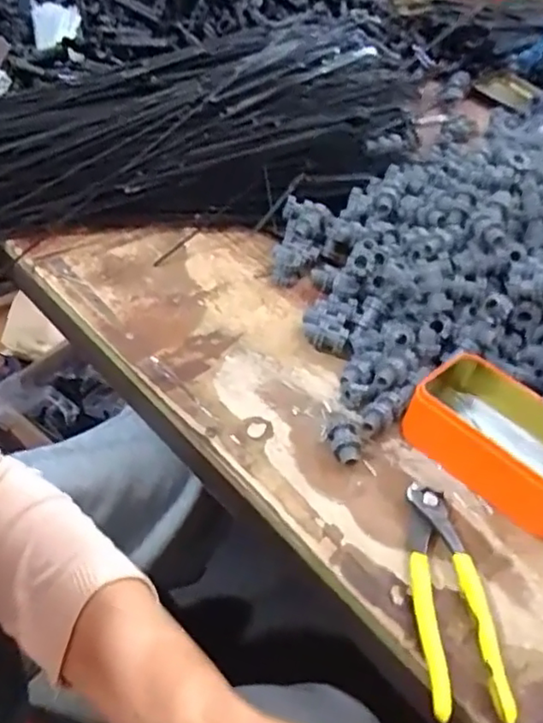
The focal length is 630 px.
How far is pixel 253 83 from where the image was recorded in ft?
2.547

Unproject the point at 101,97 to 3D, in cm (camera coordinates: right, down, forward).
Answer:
(-18.8, -27.9, 72.7)

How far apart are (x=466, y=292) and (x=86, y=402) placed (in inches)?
33.81

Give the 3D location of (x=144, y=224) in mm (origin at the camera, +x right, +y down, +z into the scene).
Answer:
(-133, -136, 670)

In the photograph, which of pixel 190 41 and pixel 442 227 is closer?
pixel 442 227

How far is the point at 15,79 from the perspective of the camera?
82.2cm

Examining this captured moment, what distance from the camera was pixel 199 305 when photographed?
59.8cm

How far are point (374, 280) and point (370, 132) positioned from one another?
204 millimetres

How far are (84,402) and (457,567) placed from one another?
3.116 ft

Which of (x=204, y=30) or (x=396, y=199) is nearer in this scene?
(x=396, y=199)

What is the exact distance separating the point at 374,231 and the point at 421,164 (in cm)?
13.1

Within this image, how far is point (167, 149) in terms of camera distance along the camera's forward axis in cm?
67.6

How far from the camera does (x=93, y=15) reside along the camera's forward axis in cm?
93.1

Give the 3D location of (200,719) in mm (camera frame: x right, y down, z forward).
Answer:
(-26, 130, 209)

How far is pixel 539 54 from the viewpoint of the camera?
42.97 inches

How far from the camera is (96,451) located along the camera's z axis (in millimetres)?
542

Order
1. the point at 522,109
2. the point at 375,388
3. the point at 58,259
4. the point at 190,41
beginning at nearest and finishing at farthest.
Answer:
the point at 375,388 → the point at 58,259 → the point at 190,41 → the point at 522,109

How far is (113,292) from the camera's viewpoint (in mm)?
591

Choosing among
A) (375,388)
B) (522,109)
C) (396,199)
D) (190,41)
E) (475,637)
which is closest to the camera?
(475,637)

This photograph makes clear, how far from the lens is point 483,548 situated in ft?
1.446

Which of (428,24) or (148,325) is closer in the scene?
(148,325)

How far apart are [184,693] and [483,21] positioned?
3.711 ft

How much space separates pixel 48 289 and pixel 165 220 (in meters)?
0.150
